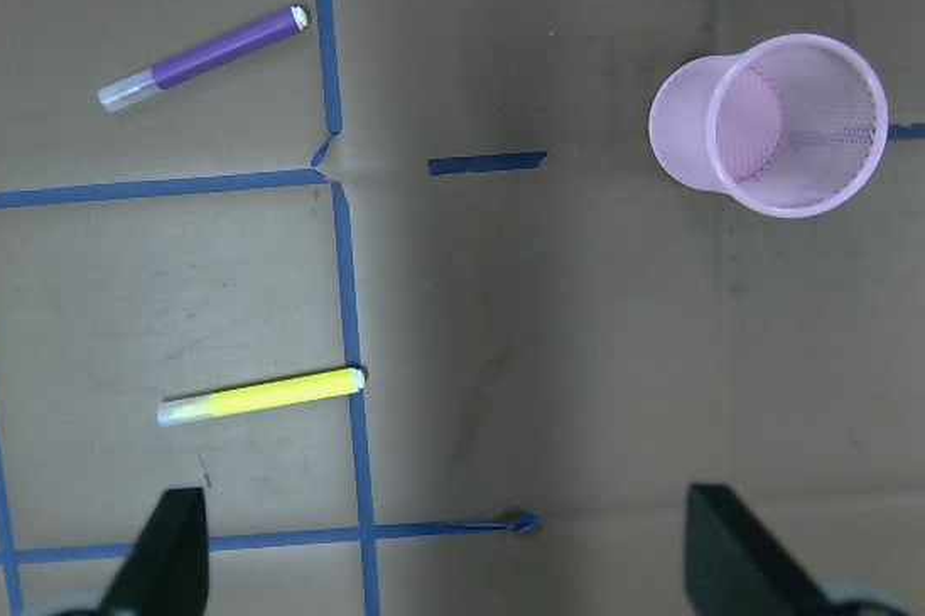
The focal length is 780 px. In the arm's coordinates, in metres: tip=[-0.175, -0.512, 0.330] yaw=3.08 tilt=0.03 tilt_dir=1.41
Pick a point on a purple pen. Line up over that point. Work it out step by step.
Purple pen: pixel (289, 21)
Spot straight below the gripper: (410, 235)
Error right in the image ≈ -0.071 m
Error up in the image ≈ 0.131 m
Image right, in the arm's axes = (cos(yaw), sin(yaw)) = (cos(3.08), sin(3.08)) = (-0.998, 0.062)
Image up, in the arm's axes = (-sin(yaw), cos(yaw)) = (-0.062, -0.998)
Move = error right × image right + error up × image up = -0.071 × (-0.998, 0.062) + 0.131 × (-0.062, -0.998) = (0.063, -0.135) m
New position = tip + move = (-0.175, -0.512) + (0.063, -0.135) = (-0.112, -0.647) m
Length of the move = √(0.063² + (-0.135)²) = 0.149 m
Already lined up (within 0.02 m)? 0.149 ≥ 0.02, so no
